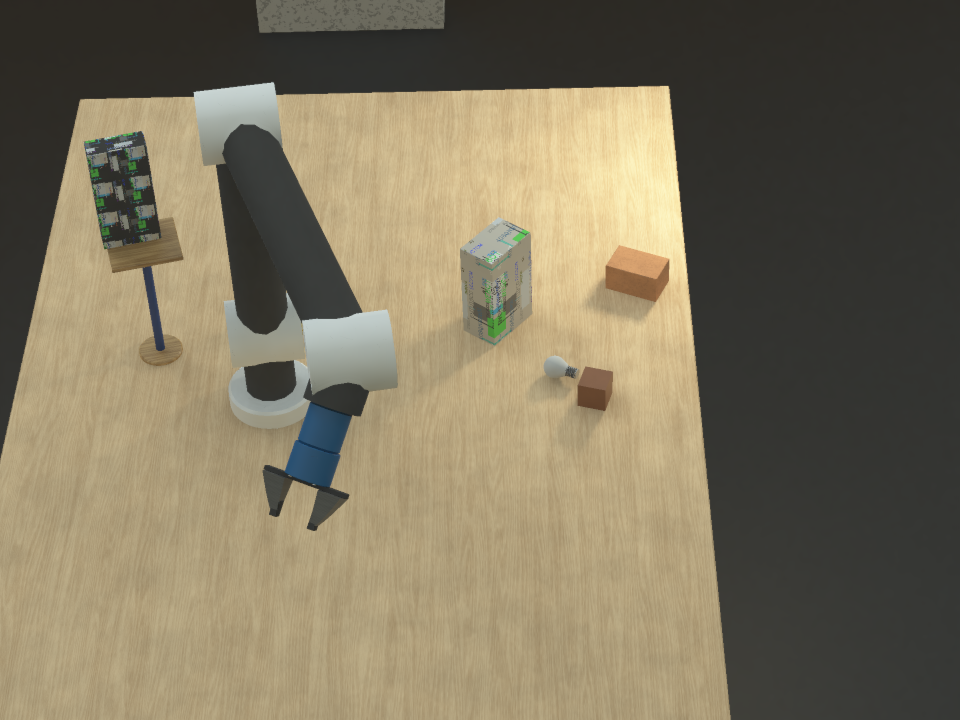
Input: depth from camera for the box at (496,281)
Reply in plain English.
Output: The camera sees the box at (496,281) at a depth of 3.5 meters.
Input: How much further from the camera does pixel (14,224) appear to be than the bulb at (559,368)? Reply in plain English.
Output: Depth-wise, pixel (14,224) exceeds the bulb at (559,368) by 1.4 meters.
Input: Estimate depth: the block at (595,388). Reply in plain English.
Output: The depth of the block at (595,388) is 3.4 meters.
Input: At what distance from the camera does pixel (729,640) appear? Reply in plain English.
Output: The distance from the camera to pixel (729,640) is 4.0 meters.
